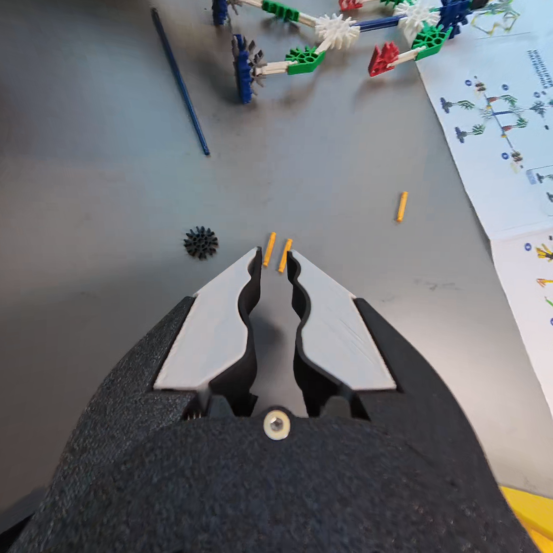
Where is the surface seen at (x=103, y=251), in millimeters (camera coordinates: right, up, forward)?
(-118, 17, 159)

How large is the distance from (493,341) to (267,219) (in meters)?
0.194

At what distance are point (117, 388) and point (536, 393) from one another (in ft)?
0.873

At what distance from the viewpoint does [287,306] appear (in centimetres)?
16.5

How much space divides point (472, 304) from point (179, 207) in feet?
0.770

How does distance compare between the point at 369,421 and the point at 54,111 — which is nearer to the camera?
the point at 369,421

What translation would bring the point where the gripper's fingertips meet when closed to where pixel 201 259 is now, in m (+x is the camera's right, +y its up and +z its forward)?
(-0.054, -0.002, 0.012)

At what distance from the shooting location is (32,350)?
0.144 metres

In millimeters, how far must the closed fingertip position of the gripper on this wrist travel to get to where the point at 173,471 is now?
121

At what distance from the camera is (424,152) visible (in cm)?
20.0

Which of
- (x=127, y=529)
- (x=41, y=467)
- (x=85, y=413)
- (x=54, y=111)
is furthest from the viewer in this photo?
(x=54, y=111)

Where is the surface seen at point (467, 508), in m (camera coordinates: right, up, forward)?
(0.034, -0.041, 0.041)

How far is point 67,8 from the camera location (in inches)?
7.39

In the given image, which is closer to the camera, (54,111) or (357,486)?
(357,486)

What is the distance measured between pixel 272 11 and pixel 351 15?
0.080 metres

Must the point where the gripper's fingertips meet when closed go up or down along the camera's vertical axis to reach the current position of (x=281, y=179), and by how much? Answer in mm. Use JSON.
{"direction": "up", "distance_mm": 62}

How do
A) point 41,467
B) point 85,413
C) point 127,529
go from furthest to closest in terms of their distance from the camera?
1. point 41,467
2. point 85,413
3. point 127,529

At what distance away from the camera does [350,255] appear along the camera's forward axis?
177 millimetres

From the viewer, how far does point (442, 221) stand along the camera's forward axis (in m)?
0.190

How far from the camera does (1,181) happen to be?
159 millimetres

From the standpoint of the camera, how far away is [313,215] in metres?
0.179

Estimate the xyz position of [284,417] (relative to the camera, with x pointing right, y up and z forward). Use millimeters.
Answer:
(2, -33, 55)

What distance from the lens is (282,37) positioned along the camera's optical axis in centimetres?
20.5

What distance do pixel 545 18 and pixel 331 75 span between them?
0.798 ft

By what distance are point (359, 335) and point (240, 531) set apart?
0.058 metres

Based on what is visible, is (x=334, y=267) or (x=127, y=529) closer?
(x=127, y=529)

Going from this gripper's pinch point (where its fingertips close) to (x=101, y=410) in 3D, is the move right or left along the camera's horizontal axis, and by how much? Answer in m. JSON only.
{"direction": "left", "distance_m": 0.044}
